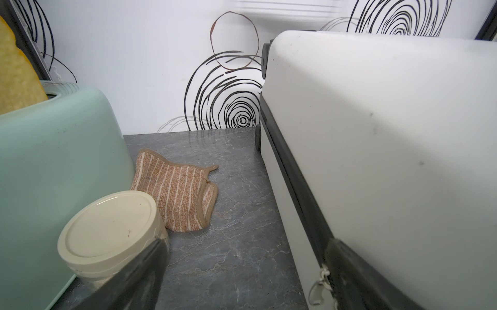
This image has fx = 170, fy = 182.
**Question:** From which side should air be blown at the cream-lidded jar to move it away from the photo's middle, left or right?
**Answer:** right

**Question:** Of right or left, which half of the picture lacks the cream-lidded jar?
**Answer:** right

